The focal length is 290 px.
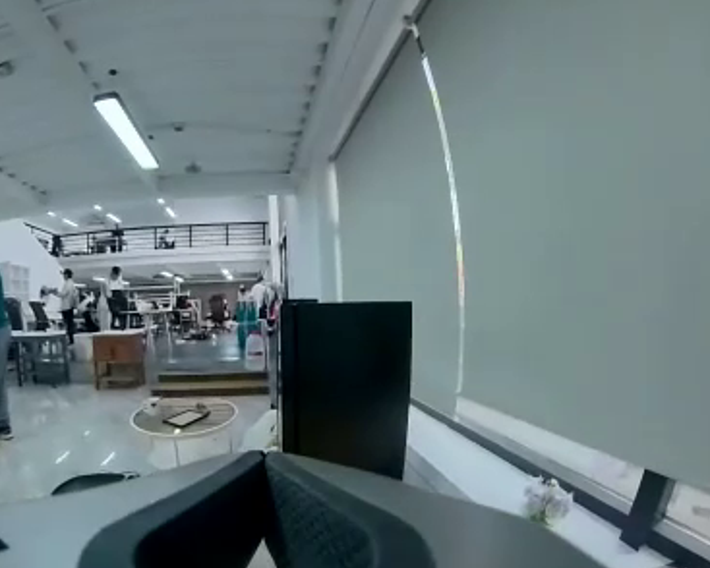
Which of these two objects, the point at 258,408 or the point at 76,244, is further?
the point at 76,244

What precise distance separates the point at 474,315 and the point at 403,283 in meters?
0.625

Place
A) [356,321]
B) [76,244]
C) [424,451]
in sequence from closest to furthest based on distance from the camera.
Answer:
[356,321] → [424,451] → [76,244]

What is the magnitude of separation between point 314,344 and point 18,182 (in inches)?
180.24

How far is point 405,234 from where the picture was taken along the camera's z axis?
1.779 metres

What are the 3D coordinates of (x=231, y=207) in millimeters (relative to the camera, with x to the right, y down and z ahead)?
(-1966, -1304, 4468)

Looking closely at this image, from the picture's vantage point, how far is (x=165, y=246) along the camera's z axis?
3957 millimetres

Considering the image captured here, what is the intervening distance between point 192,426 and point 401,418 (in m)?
1.020

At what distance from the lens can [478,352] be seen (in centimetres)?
120.8

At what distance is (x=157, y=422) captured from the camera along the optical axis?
1136mm

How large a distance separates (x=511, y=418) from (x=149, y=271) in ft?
15.610

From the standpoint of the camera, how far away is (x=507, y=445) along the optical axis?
1104 mm

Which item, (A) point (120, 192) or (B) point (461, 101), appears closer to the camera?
(B) point (461, 101)

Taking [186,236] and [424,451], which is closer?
[424,451]

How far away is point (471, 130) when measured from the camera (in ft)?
3.938

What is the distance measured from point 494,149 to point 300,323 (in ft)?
3.208

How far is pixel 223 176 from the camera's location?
142.87 inches

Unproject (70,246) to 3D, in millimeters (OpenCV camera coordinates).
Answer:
(-4505, -773, 3326)

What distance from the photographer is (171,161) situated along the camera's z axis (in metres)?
2.962

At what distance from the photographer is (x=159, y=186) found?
129.67 inches

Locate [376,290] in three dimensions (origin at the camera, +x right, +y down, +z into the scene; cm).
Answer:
(15.4, 4.7, 216.2)

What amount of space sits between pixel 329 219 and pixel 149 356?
10.643 ft

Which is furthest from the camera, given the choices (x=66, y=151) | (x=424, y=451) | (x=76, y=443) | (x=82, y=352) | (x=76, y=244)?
(x=76, y=244)
